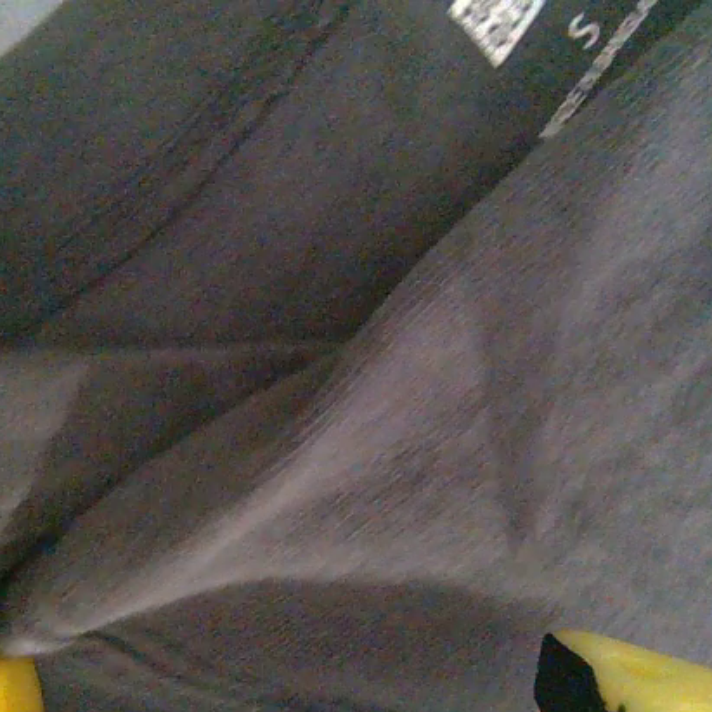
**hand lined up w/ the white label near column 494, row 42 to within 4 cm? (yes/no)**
No

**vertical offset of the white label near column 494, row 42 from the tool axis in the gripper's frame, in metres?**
0.078 up

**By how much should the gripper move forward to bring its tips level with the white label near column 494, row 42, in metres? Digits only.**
0.033

